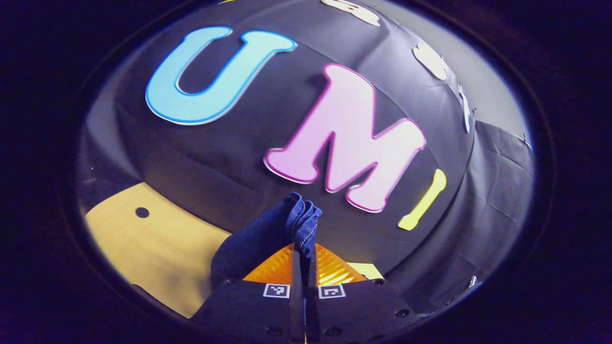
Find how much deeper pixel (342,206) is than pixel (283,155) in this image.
Along the viewing axis, pixel (342,206) lies beyond pixel (283,155) by 2.7 inches.

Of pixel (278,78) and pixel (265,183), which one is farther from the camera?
Between pixel (265,183) and pixel (278,78), the more distant from the lens is pixel (265,183).

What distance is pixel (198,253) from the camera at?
The depth of pixel (198,253) is 11.2 inches.

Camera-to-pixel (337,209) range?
The distance from the camera to pixel (337,209) is 14.2 inches.

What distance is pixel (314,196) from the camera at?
From where the picture was taken, pixel (314,196) is about 13.2 inches away.

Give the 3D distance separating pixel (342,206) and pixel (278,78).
The real-world distance between pixel (342,206) and pixel (278,78) is approximately 13.8 inches.

